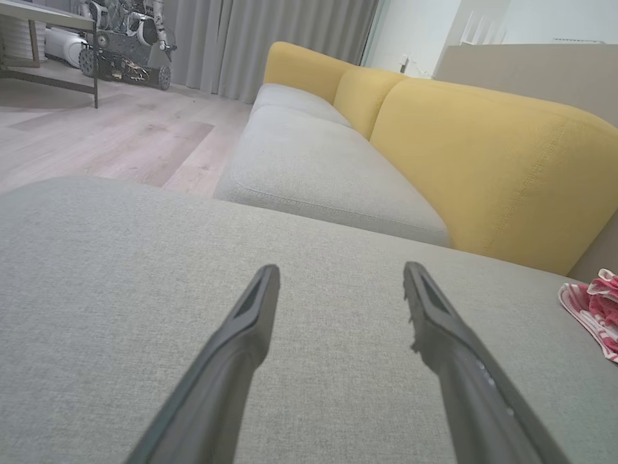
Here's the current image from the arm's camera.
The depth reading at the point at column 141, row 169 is 139.0 centimeters.
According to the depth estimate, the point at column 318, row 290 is 32.6 centimeters from the camera.
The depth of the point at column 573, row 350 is 33.5 centimeters.
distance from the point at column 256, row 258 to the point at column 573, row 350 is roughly 39.0 centimeters
